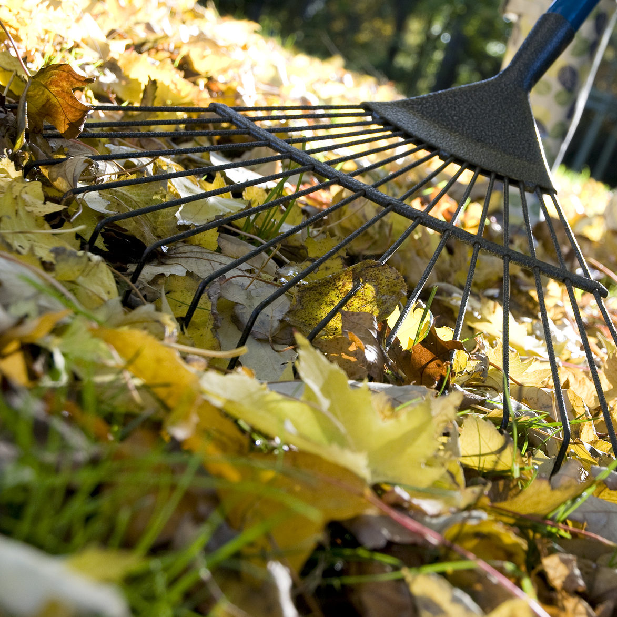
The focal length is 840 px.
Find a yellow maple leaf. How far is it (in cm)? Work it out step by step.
Location: (343, 420)
Endpoints: (201, 378), (441, 451)
Apparent size = √((441 - 201)² + (451 - 378)²) = 251 px
Real size ≈ 9.6 cm
Depth = focal length · real size / apparent size = 840 · 9.6 / 251 = 32.1 cm
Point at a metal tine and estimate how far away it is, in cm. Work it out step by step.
Location: (206, 149)
Endpoints: (22, 169), (396, 132)
Apparent size = √((396 - 22)² + (169 - 132)²) = 376 px
Real size ≈ 20.5 cm
Depth = focal length · real size / apparent size = 840 · 20.5 / 376 = 45.8 cm
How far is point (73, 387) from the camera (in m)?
0.319
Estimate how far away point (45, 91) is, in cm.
47.8
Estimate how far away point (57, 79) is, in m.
0.473
